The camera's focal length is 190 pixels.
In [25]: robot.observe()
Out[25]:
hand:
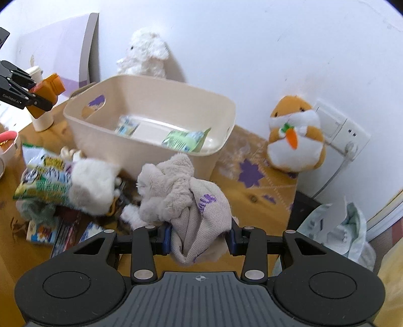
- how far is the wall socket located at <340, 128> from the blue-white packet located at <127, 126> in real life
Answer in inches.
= 21.1
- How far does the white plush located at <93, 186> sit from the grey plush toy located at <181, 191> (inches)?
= 6.8
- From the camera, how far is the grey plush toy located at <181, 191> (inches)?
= 4.5
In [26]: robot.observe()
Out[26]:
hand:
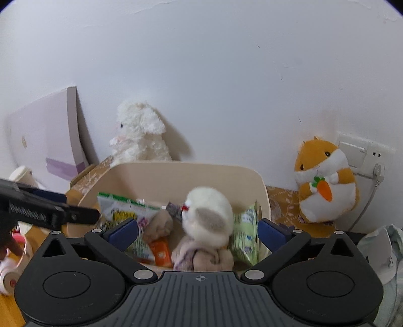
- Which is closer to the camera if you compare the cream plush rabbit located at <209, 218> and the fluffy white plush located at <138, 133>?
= cream plush rabbit
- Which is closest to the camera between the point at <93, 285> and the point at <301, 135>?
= point at <93, 285>
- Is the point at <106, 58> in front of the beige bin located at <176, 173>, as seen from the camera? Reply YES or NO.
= NO
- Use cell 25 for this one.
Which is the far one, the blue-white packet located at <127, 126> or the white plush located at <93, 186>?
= blue-white packet
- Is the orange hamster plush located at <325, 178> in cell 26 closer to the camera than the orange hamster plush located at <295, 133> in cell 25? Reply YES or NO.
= YES
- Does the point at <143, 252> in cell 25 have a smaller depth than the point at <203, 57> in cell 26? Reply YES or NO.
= YES
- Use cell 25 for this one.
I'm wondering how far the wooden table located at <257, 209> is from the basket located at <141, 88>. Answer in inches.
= 14.6
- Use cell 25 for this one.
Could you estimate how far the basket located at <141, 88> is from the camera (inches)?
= 15.5
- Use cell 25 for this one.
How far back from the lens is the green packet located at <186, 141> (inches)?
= 12.1
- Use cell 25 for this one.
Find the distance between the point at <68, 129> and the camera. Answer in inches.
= 15.9
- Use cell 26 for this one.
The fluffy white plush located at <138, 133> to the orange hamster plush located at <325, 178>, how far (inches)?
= 16.1
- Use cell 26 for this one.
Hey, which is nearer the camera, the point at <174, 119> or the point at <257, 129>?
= point at <257, 129>
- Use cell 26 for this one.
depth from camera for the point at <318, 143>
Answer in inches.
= 12.5
